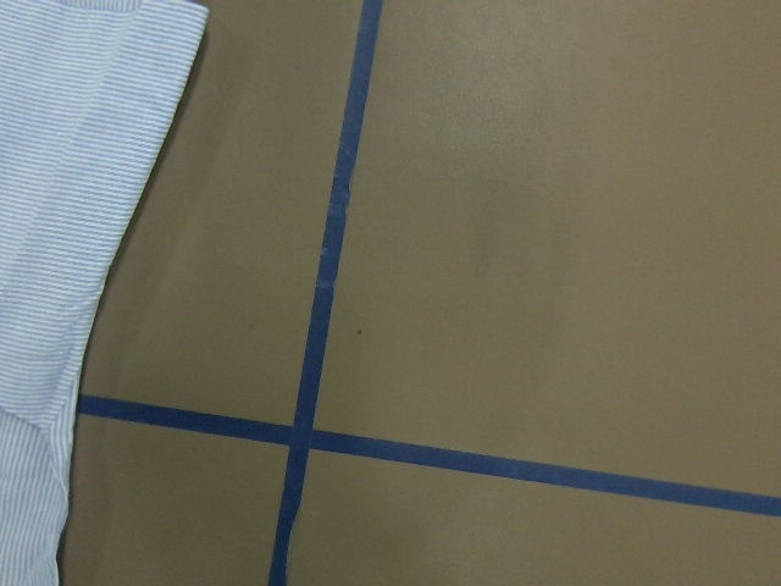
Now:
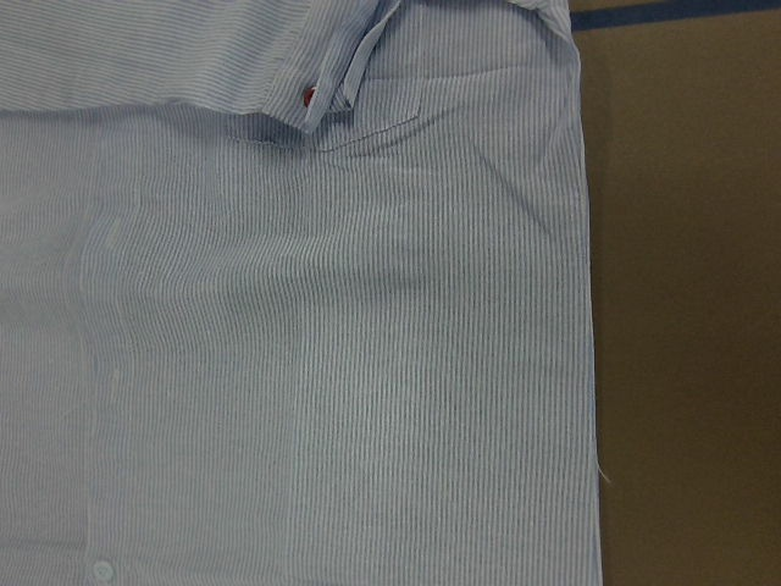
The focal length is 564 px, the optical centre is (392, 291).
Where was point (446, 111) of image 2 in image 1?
out of view
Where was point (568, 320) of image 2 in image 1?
out of view
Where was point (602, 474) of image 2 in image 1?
out of view
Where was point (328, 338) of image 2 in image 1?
out of view
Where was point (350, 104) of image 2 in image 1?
out of view
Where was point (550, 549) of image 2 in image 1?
out of view
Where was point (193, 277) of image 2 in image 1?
out of view
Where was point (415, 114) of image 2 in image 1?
out of view
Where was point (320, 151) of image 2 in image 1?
out of view
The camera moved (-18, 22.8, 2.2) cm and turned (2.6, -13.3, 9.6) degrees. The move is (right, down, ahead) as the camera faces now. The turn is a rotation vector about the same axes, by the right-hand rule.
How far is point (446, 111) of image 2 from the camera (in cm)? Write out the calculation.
Same point in image 1: out of view, so can't triangulate
Depth ≈ 29.0 cm
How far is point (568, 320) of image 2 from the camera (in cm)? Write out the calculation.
Same point in image 1: out of view, so can't triangulate
Depth ≈ 27.6 cm
